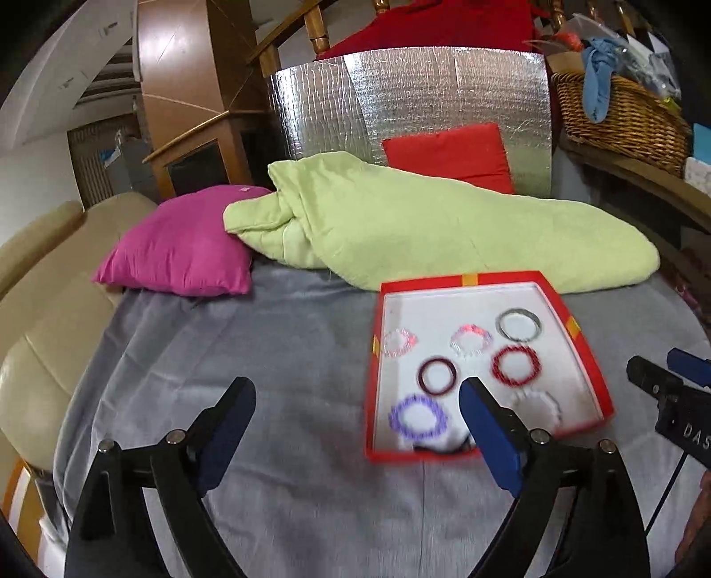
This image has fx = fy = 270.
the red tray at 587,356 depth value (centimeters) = 23.0
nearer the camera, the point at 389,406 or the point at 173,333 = point at 389,406
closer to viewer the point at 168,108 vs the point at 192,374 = point at 192,374
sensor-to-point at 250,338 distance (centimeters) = 42.5
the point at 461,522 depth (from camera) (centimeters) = 16.5
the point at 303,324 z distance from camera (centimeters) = 42.7
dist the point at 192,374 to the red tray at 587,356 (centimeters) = 55.5
